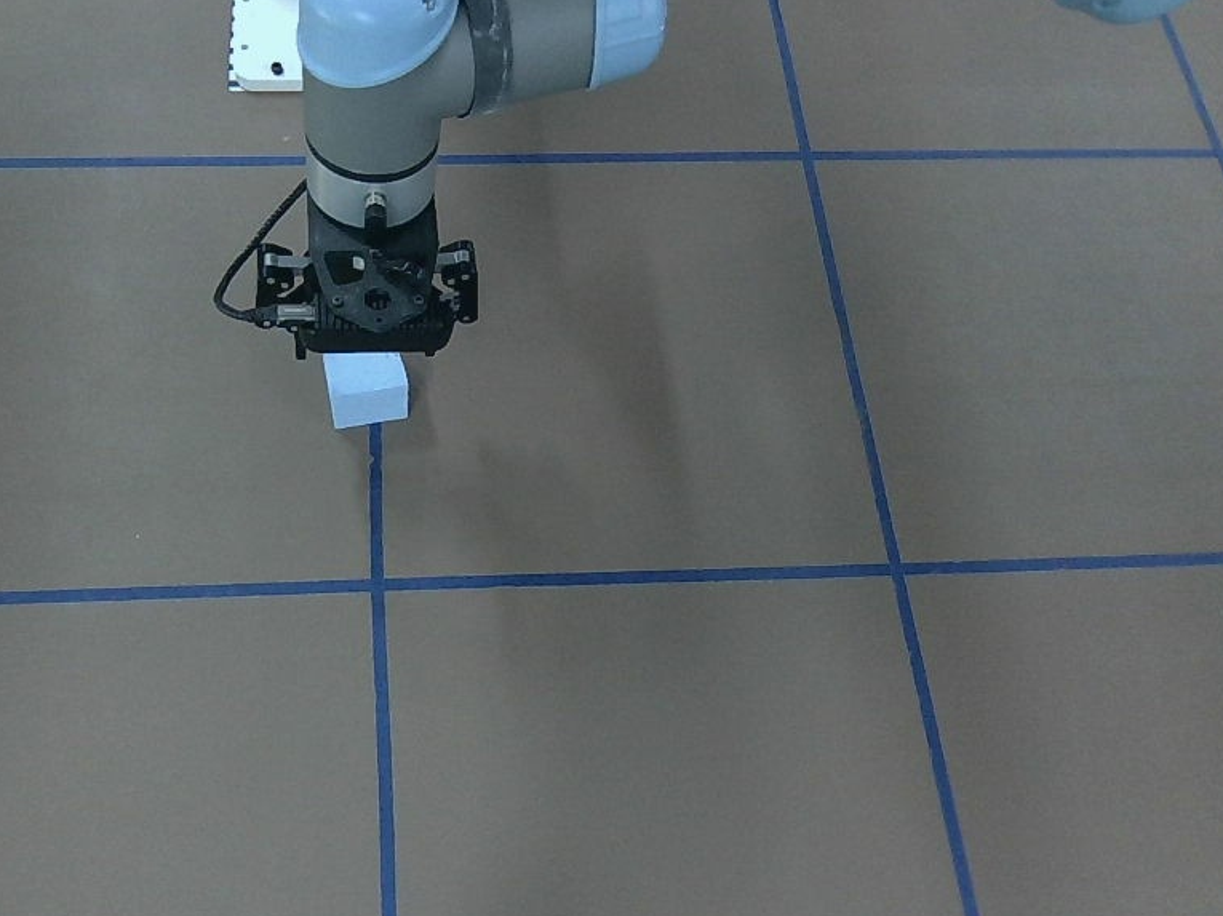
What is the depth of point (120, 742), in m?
0.780
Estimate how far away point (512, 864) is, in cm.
75.6
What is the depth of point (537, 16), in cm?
55.4
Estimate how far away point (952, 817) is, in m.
0.782
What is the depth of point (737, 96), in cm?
105.2
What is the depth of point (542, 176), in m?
1.001
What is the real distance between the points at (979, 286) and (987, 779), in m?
0.424
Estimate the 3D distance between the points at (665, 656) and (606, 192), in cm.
42.5
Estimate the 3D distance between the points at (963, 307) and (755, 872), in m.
0.516
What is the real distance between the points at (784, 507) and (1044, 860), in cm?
30.4
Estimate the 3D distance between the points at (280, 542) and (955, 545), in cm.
52.7
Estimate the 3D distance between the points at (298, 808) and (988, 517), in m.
0.578
